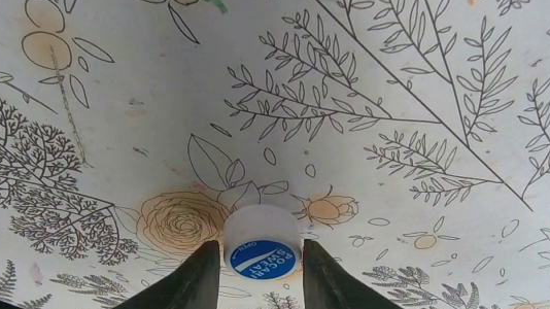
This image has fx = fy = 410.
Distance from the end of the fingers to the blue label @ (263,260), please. about 0.004 meters
